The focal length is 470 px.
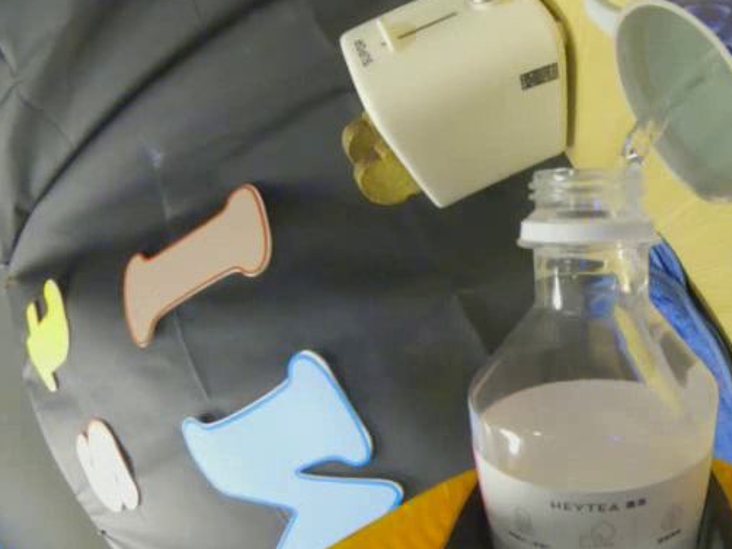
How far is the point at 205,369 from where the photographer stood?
2.147ft

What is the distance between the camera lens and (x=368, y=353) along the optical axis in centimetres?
54.9

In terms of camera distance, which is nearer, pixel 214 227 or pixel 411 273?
pixel 411 273

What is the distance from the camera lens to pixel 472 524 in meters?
0.11

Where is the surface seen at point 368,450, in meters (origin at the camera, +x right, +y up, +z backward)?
(-0.013, -0.236, -0.533)

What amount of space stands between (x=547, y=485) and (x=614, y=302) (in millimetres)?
50

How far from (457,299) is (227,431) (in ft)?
1.33

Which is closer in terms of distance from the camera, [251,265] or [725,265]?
[725,265]

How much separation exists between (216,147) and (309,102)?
0.474 feet

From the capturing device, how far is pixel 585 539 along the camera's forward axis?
0.08 metres

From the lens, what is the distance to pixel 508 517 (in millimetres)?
96

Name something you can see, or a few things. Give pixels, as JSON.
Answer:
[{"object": "clear water bottle", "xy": [594, 436]}]

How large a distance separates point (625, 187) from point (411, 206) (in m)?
0.48

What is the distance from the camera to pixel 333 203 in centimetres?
60.5

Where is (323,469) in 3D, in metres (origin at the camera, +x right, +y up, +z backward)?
(-0.077, -0.273, -0.556)

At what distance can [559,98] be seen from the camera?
1.119 feet

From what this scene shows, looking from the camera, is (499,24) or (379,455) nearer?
(499,24)

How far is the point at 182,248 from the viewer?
705 millimetres
